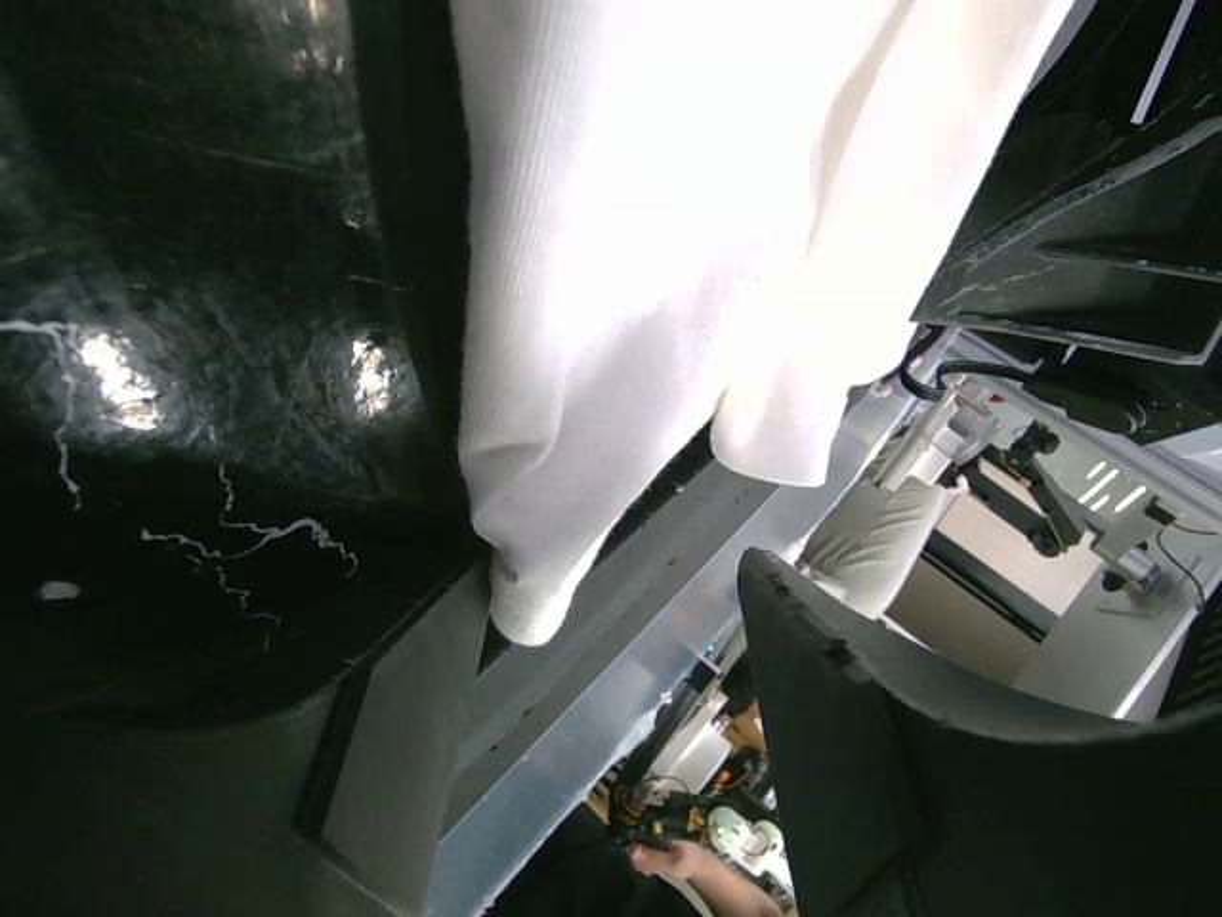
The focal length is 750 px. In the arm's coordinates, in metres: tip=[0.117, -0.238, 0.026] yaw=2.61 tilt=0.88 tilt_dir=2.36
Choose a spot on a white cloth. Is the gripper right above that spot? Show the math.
White cloth: at (722, 190)
Going straight down, the gripper lands at: (595, 554)
Offset right in the image ~ 0.039 m
Offset up in the image ~ 0.062 m
Image right, in the arm's axes = (cos(yaw), sin(yaw)) = (cos(2.61), sin(2.61)) = (-0.862, 0.507)
Image up, in the arm's axes = (-sin(yaw), cos(yaw)) = (-0.507, -0.862)
Move = offset right * image right + offset up * image up = 0.039 * (-0.862, 0.507) + 0.062 * (-0.507, -0.862) = (-0.065, -0.034) m
New position = tip + move = (0.117, -0.238) + (-0.065, -0.034) = (0.052, -0.272) m
Distance to move = sqrt((-0.065)**2 + (-0.034)**2) = 0.073 m
Lined up (within 0.02 m)? 0.073 >= 0.02, so no
